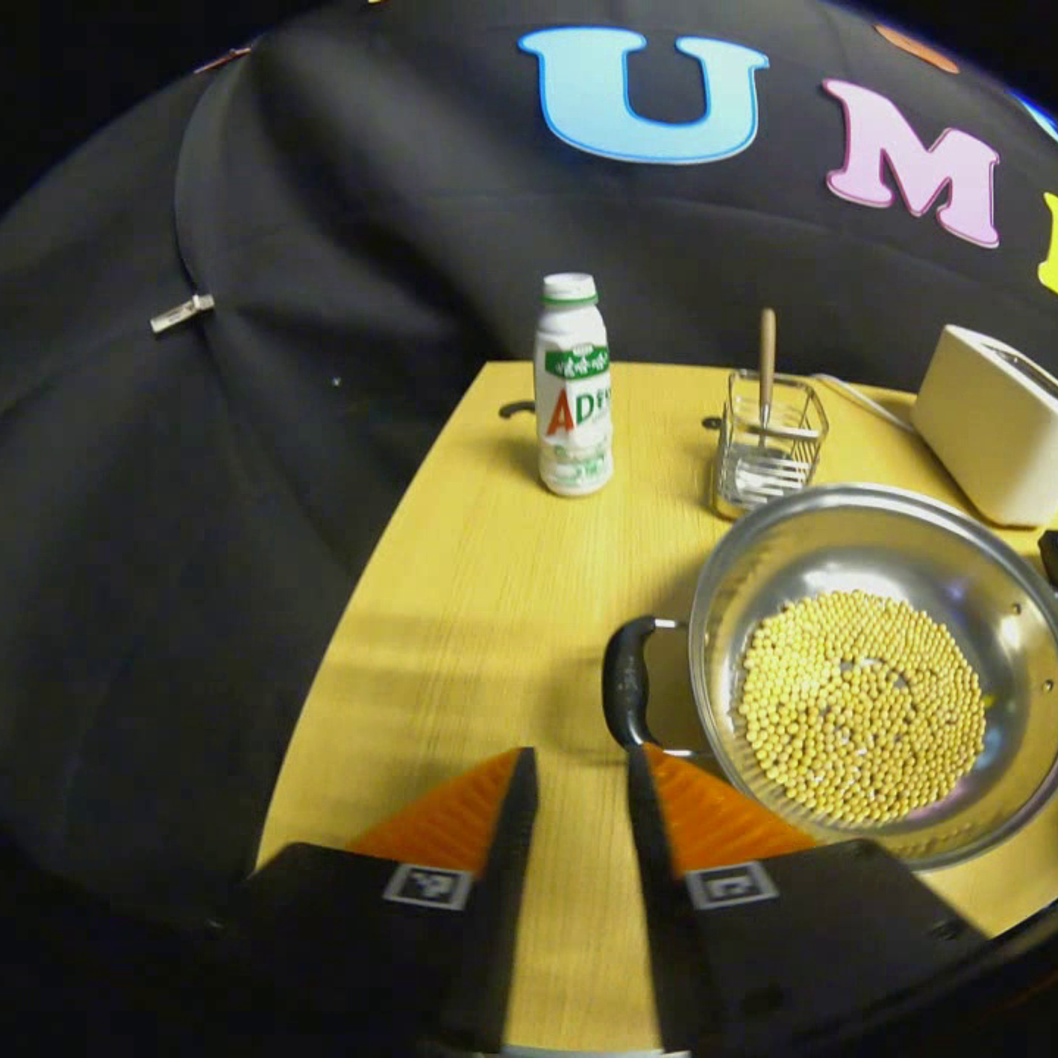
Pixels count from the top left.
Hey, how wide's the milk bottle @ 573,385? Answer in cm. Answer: 5.4 centimeters
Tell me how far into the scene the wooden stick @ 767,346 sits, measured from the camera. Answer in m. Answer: 0.356 meters
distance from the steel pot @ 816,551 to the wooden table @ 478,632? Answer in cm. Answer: 24.1 centimeters
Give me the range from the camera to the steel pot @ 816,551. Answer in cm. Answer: 31.3 centimeters
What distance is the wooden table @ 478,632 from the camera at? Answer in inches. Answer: 11.7 inches
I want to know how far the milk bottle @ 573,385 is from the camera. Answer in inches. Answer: 12.3 inches
